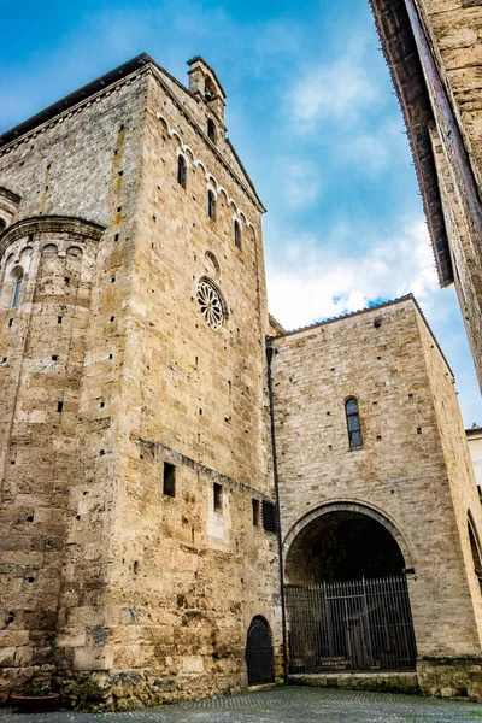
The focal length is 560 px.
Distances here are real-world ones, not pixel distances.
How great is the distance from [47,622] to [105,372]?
463cm

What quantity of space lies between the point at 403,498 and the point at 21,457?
8.98 meters

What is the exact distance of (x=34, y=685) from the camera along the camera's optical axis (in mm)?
9117

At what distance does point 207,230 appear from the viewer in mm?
16516

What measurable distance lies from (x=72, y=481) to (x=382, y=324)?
31.9 ft

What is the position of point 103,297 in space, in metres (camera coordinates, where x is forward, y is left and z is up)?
(12.40, 3.05, 1.43)

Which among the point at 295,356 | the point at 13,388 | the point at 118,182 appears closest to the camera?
the point at 13,388

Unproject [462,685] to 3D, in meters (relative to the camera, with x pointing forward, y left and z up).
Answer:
(11.74, -4.63, -6.78)

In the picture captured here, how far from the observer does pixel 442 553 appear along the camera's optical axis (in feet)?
42.3

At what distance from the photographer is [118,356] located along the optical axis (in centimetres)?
1143

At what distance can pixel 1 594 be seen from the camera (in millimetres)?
9484

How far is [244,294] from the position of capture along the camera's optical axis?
58.4ft

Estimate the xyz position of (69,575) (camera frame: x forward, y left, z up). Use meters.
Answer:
(9.84, 3.01, -3.75)

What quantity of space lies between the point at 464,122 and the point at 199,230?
12305mm

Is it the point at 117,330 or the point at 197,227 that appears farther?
the point at 197,227

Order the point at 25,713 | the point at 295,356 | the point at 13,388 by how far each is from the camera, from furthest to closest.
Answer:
the point at 295,356, the point at 13,388, the point at 25,713

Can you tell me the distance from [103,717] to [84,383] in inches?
233

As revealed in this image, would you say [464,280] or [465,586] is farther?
[465,586]

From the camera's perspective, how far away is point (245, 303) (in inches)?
698

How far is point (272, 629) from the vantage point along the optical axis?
45.9 feet

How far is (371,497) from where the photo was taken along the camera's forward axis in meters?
14.4

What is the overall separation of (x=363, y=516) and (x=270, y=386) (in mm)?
4852
